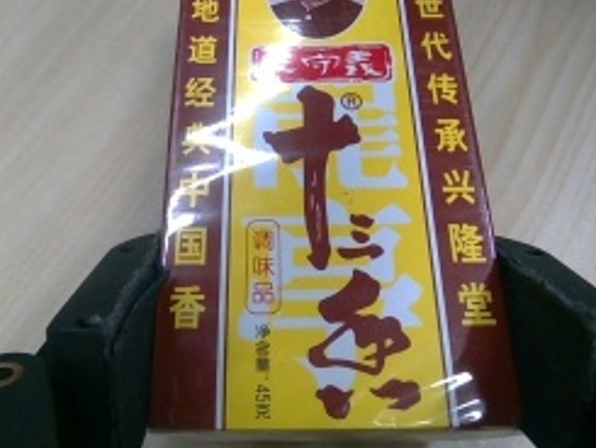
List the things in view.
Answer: Printed box, black gripper fingers, wooden surface
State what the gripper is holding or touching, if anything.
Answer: The gripper appears to be holding a yellow and dark red box between its black fingers.
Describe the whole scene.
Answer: A yellow and dark red box printed with Chinese characters fills the middle of the view, with black gripper fingers on either side. Behind it is a pale surface with a wood-like grain and some light reflections.
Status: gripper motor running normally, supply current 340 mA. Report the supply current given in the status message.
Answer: The supply current is 340 mA.
Let me check the distance from the surface at (441,130) to the box near (322,166). (in cm) Format: JSON
Answer: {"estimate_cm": 2.1}
How much distance separates the camera from the surface at (64,84) in cm? Format: JSON
Answer: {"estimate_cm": 15.7}
What's the camera depth reading for the box near (322,166) in cm? Format: JSON
Answer: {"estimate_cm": 8.7}
Tell me how far into the scene the surface at (460,118) sits, measured from the camera. (in cm) Format: JSON
Answer: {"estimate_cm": 9.1}
